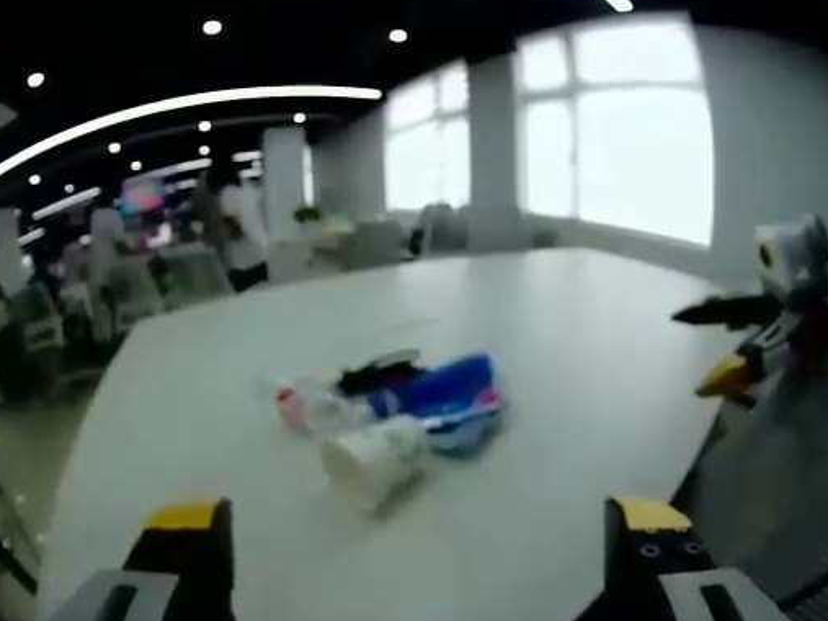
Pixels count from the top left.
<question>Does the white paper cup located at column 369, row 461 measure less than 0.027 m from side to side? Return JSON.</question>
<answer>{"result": false}</answer>
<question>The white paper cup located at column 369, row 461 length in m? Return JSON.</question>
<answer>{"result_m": 0.095}</answer>
